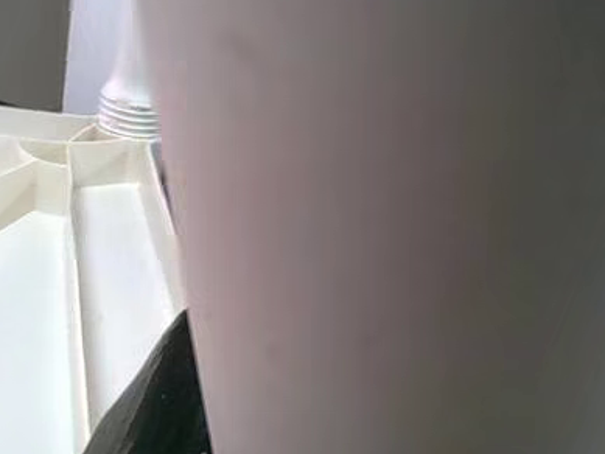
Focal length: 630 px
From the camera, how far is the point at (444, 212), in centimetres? 4.6 cm
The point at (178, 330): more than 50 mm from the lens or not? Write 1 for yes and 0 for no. 1
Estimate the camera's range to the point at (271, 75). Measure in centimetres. 4.6 cm
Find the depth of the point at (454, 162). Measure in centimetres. 4.5 cm
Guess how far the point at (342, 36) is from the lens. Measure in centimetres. 4.3 cm
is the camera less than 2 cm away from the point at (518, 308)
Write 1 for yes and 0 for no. 0
